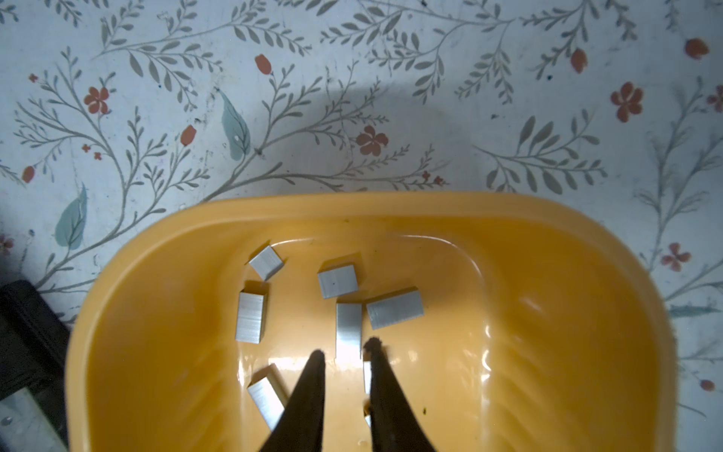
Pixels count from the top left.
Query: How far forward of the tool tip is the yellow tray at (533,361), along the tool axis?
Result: 1.1 centimeters.
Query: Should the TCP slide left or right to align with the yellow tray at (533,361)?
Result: Right.
